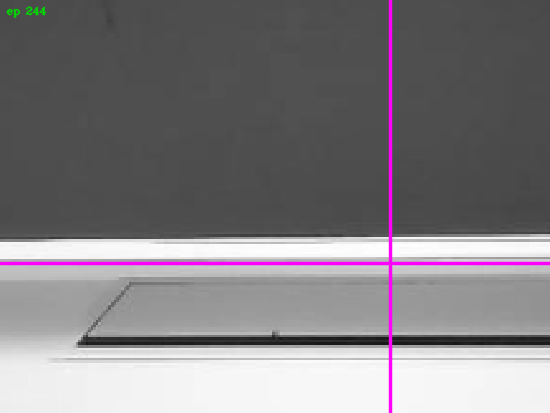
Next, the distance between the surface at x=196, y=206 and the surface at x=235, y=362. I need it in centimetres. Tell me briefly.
Approximately 16.2 centimetres.
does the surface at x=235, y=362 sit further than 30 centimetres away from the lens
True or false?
True.
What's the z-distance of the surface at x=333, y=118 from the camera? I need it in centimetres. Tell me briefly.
Approximately 59.7 centimetres.
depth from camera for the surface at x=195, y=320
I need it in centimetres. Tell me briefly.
Somewhere near 57.0 centimetres.
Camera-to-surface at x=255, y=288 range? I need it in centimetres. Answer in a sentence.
I'd say 60.6 centimetres.
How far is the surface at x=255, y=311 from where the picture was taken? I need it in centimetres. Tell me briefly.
About 57.3 centimetres.
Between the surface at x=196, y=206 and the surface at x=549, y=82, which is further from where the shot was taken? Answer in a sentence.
The surface at x=196, y=206 is farther.
